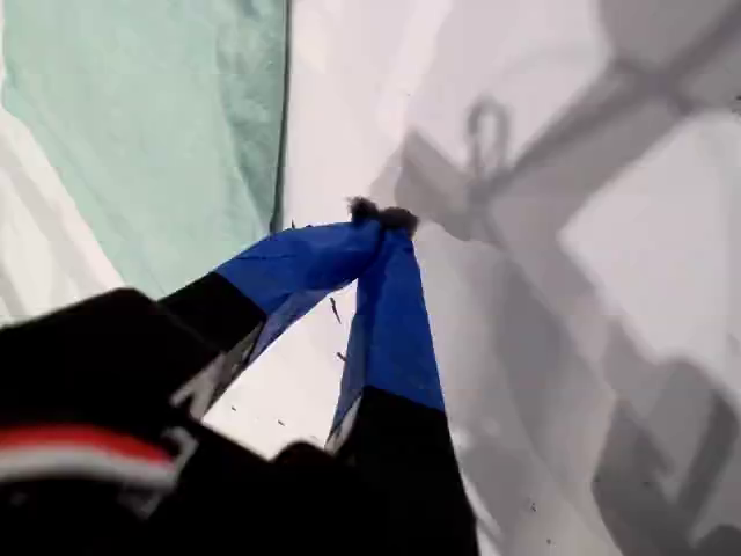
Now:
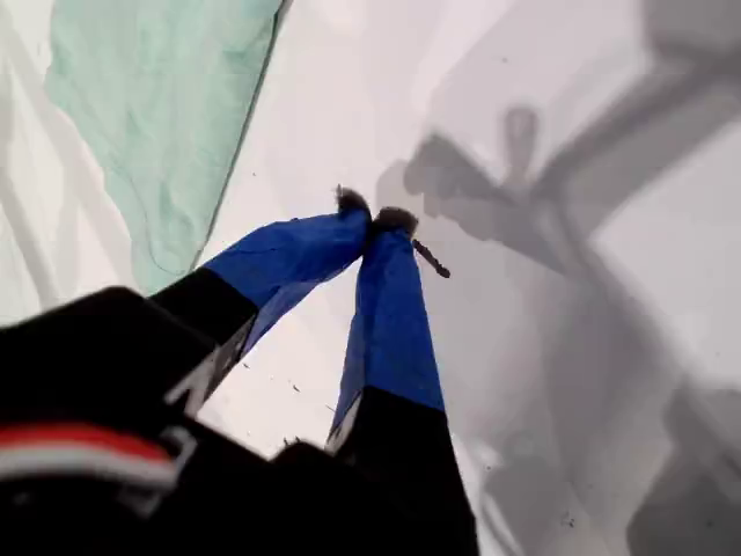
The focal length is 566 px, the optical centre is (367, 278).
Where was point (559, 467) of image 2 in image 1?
[518, 439]
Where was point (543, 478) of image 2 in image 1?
[507, 453]
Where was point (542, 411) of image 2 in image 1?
[494, 387]
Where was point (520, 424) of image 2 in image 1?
[478, 404]
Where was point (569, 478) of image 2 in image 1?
[528, 448]
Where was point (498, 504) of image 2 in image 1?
[473, 488]
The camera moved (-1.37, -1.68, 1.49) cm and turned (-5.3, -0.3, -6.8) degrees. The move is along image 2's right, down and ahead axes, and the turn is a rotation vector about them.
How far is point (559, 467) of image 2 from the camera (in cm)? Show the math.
Match in image 1: (518, 439)
Lens distortion: small
Without the rotation = (518, 439) rotated by (5.3, 0.3, 6.8) degrees = (501, 400)
Disparity in y = 400 - 467 = -67 px
Pixels from centre = 400 - 278 = 122 px
Depth = (focal length * move down - pixels from centre * move ahead) / disparity = (566 * (-1.68) - 122 * 1.49) / (-67) = (-950.88 - 181.78) / (-67) = -1132.66 / (-67) = 16.9 cm
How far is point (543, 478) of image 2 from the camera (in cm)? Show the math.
Match in image 1: (507, 453)
Lens distortion: small
Without the rotation = (507, 453) rotated by (5.3, 0.3, 6.8) degrees = (488, 412)
Disparity in y = 412 - 478 = -66 px
Pixels from centre = 412 - 278 = 134 px
Depth = (focal length * move down - pixels from centre * move ahead) / disparity = (566 * (-1.68) - 134 * 1.49) / (-66) = (-950.88 - 199.66) / (-66) = -1150.54 / (-66) = 17.4 cm
